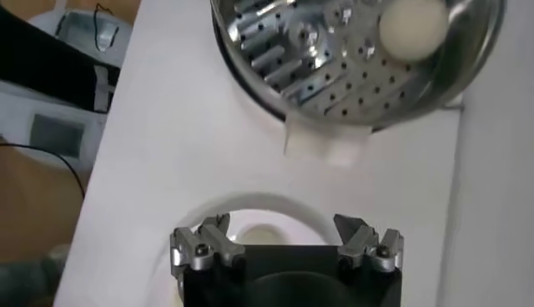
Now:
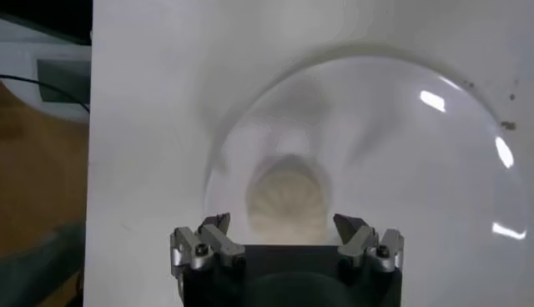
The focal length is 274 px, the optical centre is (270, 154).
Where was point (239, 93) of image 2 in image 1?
[186, 213]
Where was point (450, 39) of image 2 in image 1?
[325, 197]
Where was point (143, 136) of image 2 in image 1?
[115, 233]
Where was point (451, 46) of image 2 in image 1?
[325, 201]
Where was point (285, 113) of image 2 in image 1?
hidden
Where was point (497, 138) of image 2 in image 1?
hidden
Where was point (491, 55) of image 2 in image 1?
[349, 210]
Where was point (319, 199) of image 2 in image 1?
hidden
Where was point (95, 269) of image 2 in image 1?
out of view
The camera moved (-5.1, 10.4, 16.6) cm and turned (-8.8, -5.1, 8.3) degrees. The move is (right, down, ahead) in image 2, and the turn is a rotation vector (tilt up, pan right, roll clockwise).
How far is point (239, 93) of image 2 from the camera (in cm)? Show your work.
Same point in image 1: (186, 213)
Lens distortion: small
With the camera's turn undone = (186, 213) rotated by (8.8, 5.1, -8.3) degrees = (220, 179)
Disparity in y = 179 - 93 = 86 px
Pixels from centre = 179 - 154 = 25 px
Depth = (focal length · move down - pixels from centre · move ahead) / disparity = (274 · 10.4 - 25 · 16.6) / 86 = (2849.6 - 415) / 86 = 2434.6 / 86 = 28.3 cm
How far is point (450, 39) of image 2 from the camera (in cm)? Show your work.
Same point in image 1: (325, 197)
Lens distortion: small
With the camera's turn undone = (325, 197) rotated by (8.8, 5.1, -8.3) degrees = (353, 145)
Disparity in y = 145 - 39 = 106 px
Pixels from centre = 145 - 154 = -9 px
Depth = (focal length · move down - pixels from centre · move ahead) / disparity = (274 · 10.4 - (-9) · 16.6) / 106 = (2849.6 - (-149.4)) / 106 = 2999 / 106 = 28.3 cm
